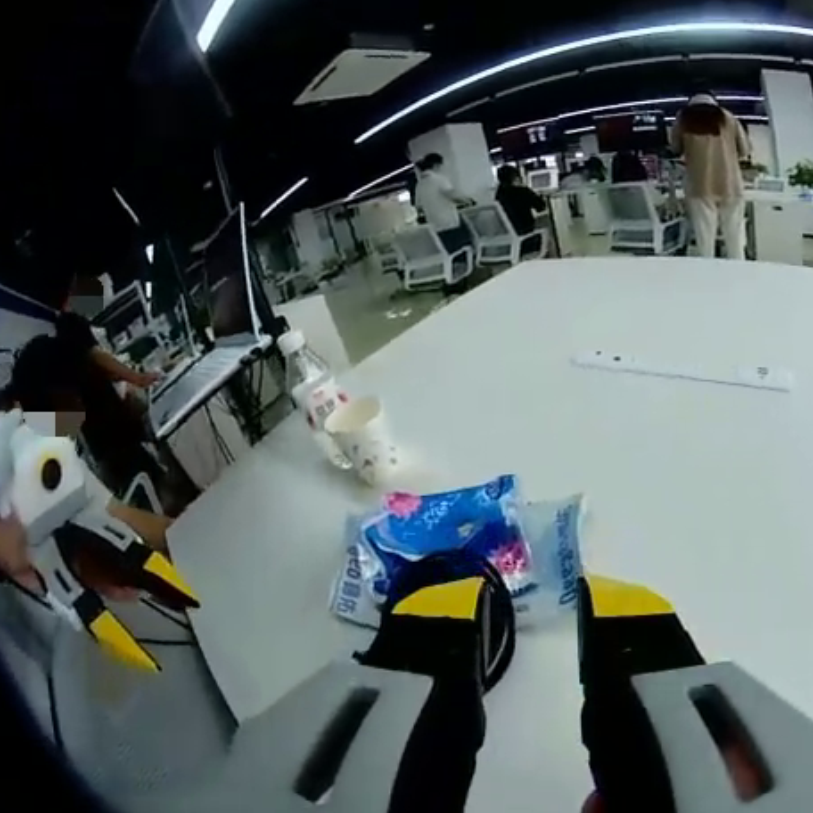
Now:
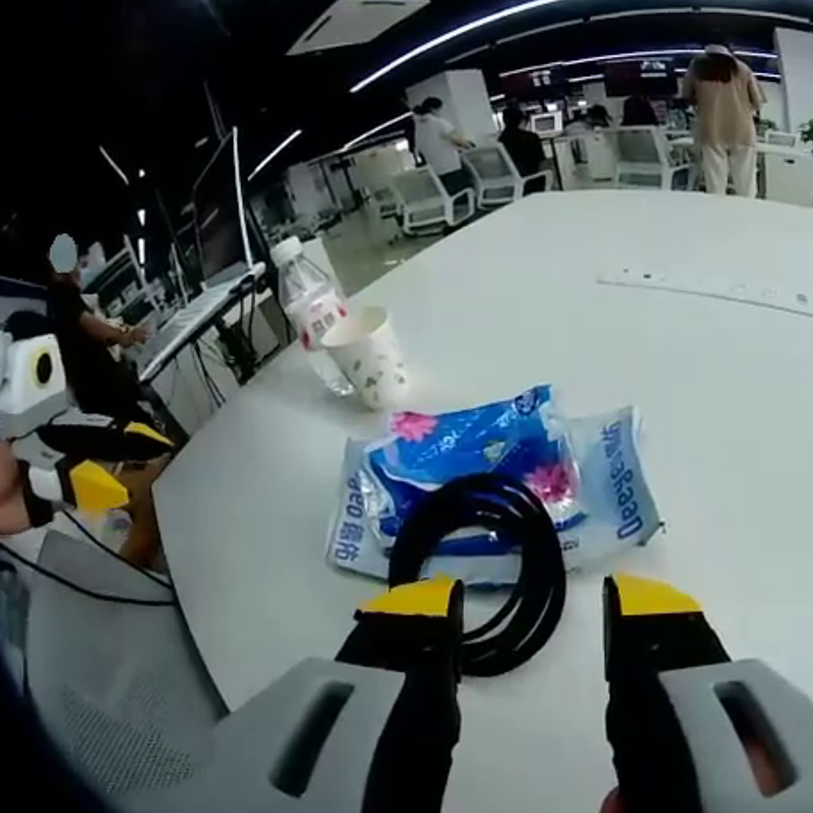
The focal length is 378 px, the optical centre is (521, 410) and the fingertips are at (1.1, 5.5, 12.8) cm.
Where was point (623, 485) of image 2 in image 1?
[565, 562]
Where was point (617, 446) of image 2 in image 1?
[566, 528]
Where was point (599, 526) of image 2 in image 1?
[546, 594]
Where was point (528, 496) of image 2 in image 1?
[490, 569]
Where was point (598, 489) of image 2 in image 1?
[547, 564]
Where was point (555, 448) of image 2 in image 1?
[512, 531]
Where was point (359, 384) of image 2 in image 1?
[357, 463]
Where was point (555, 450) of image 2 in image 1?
[512, 532]
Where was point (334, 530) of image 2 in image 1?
[336, 587]
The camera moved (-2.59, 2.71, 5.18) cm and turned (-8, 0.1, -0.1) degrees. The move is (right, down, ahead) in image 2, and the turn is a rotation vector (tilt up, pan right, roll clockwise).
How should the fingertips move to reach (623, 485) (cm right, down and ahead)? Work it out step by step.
Same point in image 1: (565, 562)
Lens distortion: small
Corrected for the turn = (565, 562) rotated by (8, -0.1, 0.1) degrees = (562, 504)
Shift in x = 562 - 623 = -61 px
Pixels from centre = 562 - 521 = 41 px
Depth = (focal length * move right - pixels from centre * move ahead) / shift = (378 * (-2.59) - 41 * 5.18) / (-61) = (-979.02 - 212.38) / (-61) = -1191.4 / (-61) = 19.5 cm
Right of the camera: about 5.4 cm
Down from the camera: about 4.0 cm
Offset = (right, down, depth) - fingertips = (5.4, 4.0, 19.5) - (1.1, 5.5, 12.8) = (4.3, -1.5, 6.7) cm
Is that point where the fingertips would close? no
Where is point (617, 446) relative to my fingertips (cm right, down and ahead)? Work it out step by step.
Same point in image 1: (566, 528)
Lens distortion: small
Corrected for the turn = (566, 528) rotated by (8, -0.1, 0.1) degrees = (564, 472)
Shift in x = 564 - 617 = -53 px
Pixels from centre = 564 - 521 = 43 px
Depth = (focal length * move right - pixels from centre * move ahead) / shift = (378 * (-2.59) - 43 * 5.18) / (-53) = (-979.02 - 222.74) / (-53) = -1201.76 / (-53) = 22.7 cm
Right of the camera: about 5.9 cm
Down from the camera: about 2.2 cm
Offset = (right, down, depth) - fingertips = (5.9, 2.2, 22.7) - (1.1, 5.5, 12.8) = (4.8, -3.3, 9.9) cm
Is that point where the fingertips would close? no
